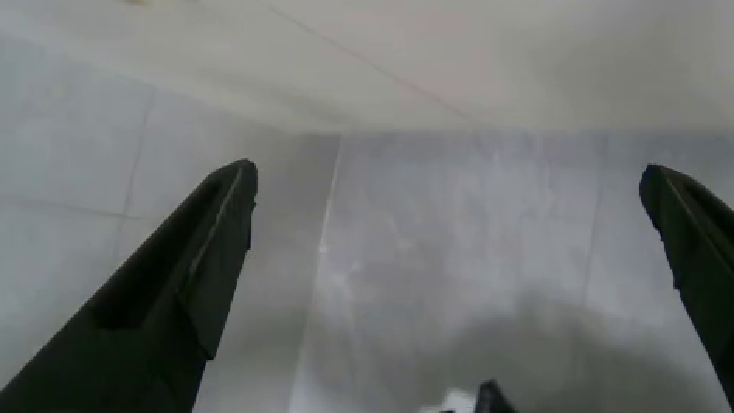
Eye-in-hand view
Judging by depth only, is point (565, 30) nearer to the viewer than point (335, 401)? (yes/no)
Yes

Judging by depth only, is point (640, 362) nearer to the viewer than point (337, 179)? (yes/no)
Yes

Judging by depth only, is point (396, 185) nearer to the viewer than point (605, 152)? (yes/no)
No

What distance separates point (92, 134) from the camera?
75.6 cm

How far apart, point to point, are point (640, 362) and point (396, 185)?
53.3 cm

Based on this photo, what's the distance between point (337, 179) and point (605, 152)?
56.6 cm

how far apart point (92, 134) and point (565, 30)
66.0 cm

